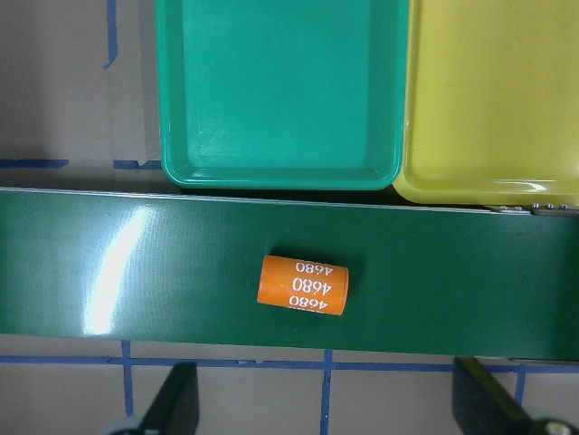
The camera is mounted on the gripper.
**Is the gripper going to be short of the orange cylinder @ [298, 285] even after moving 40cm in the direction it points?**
nope

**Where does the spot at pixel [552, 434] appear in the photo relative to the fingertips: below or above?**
below

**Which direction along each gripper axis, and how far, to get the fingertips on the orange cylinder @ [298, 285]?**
left by 0.6cm; down by 3.0cm; forward by 22.6cm

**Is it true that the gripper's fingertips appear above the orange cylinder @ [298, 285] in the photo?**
nope

